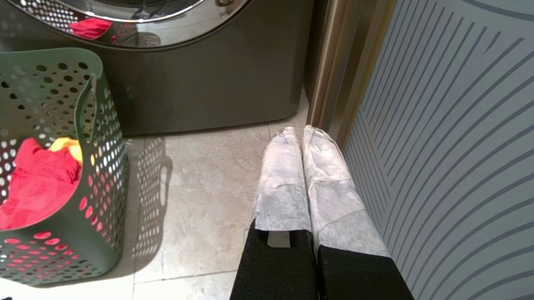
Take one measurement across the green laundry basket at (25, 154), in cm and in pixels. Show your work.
True size ≈ 42.9 cm
Endpoints: (25, 51), (25, 283)
Size in the image = 283 - 51 = 232 px
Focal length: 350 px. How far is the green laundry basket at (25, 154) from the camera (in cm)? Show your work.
Distance from the camera = focal length * true size / size in the image = 350 * 42.9 / 232 = 64.7 cm
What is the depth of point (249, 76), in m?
0.799
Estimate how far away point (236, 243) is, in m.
0.753
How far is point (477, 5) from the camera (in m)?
0.213
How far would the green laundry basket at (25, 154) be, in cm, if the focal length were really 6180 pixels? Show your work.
Distance from the camera = focal length * true size / size in the image = 6180 * 42.9 / 232 = 1142.8 cm
